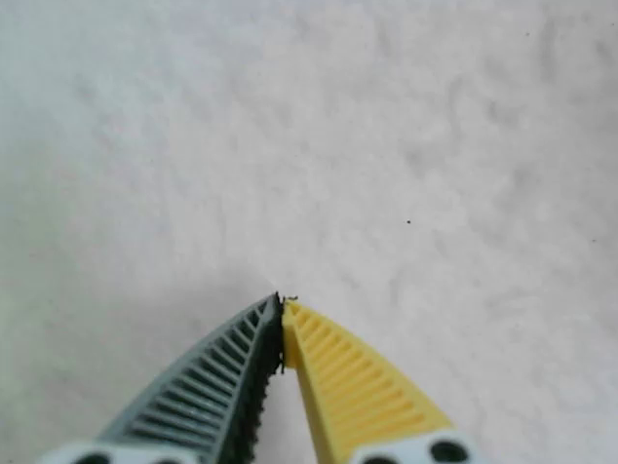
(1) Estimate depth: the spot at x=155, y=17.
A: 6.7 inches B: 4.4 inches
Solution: A
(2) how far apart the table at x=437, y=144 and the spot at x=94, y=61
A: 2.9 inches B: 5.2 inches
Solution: B
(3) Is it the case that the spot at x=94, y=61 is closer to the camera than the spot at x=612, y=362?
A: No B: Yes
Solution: A
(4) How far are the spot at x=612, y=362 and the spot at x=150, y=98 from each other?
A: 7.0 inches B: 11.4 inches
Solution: A
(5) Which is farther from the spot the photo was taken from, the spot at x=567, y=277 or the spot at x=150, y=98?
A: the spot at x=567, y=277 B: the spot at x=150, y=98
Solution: B
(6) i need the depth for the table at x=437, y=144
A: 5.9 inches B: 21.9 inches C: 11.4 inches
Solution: A
